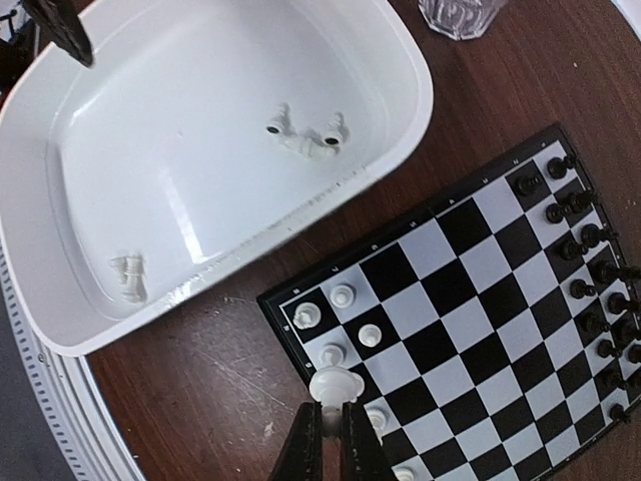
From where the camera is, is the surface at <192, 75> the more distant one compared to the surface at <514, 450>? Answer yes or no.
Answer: yes
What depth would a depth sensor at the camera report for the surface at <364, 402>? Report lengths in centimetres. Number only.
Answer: 23.0
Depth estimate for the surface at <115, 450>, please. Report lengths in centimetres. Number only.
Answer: 26.7
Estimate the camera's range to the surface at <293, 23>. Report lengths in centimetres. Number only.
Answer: 26.5
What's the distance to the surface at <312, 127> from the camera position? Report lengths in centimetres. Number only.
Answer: 25.7
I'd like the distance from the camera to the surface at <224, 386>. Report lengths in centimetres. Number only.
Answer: 25.8
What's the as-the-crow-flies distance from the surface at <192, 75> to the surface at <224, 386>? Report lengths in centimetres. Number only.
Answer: 27.6
